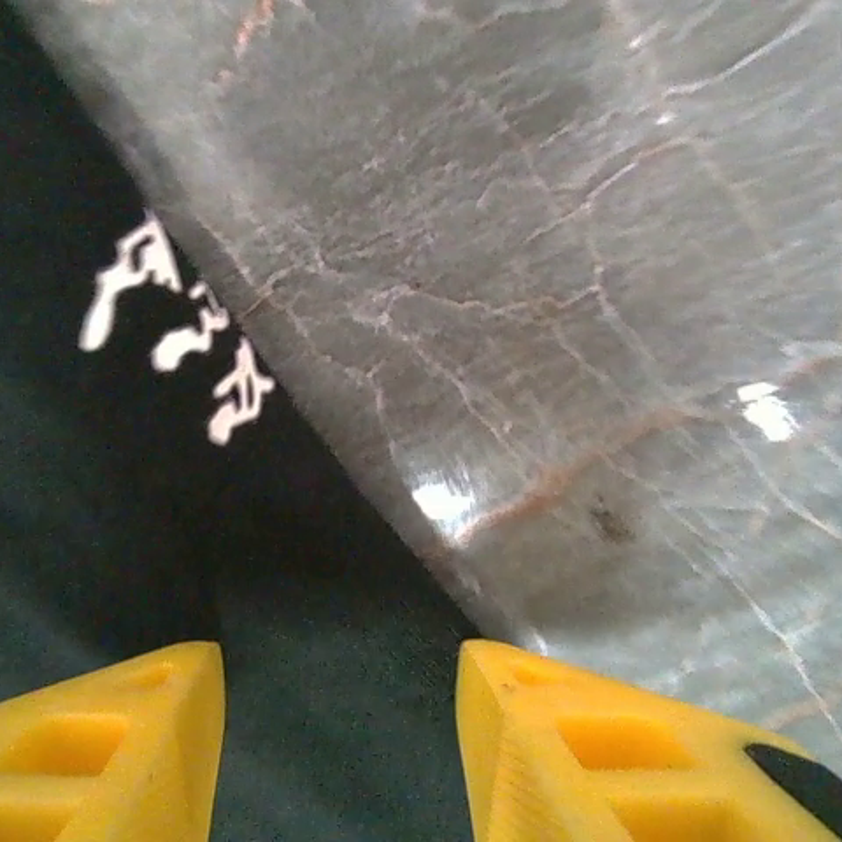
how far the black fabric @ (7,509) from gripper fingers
51 millimetres

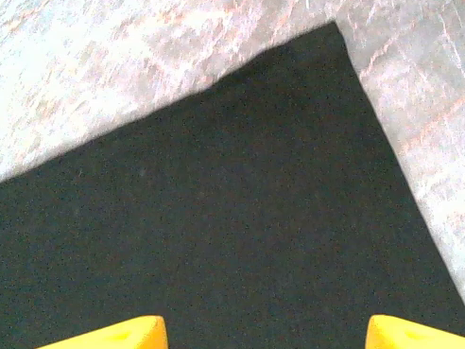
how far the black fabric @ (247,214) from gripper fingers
74 millimetres

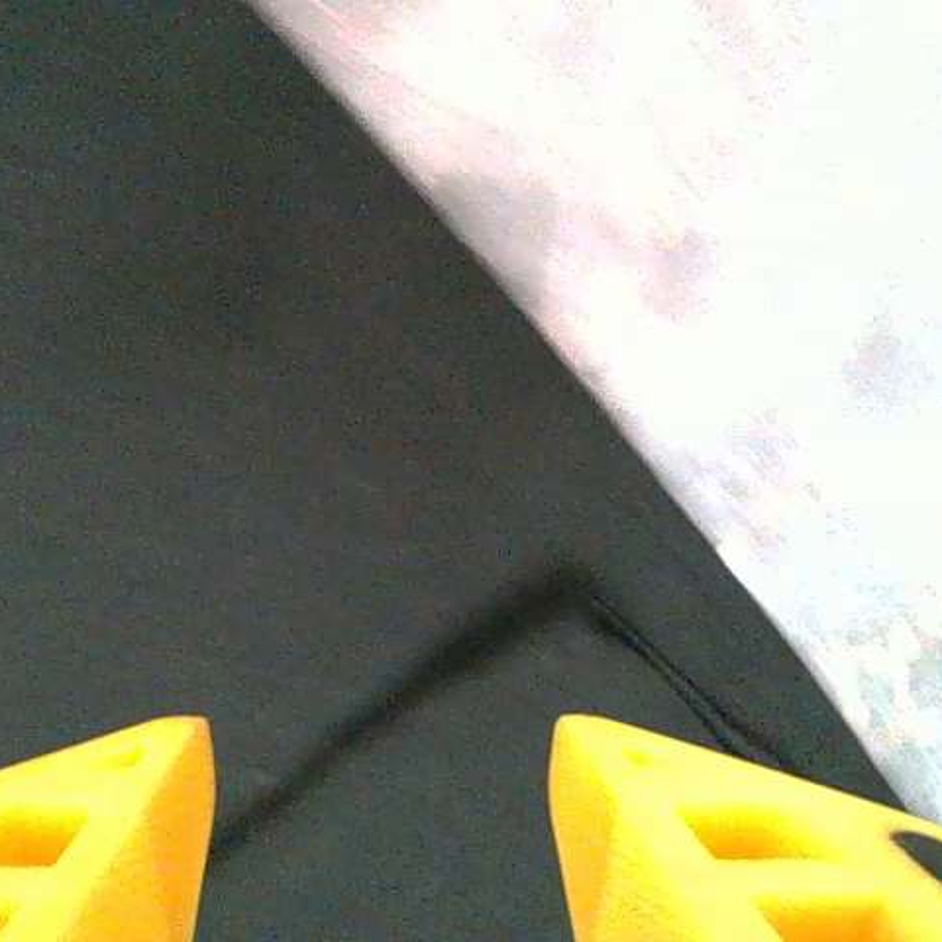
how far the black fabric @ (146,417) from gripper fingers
86 millimetres

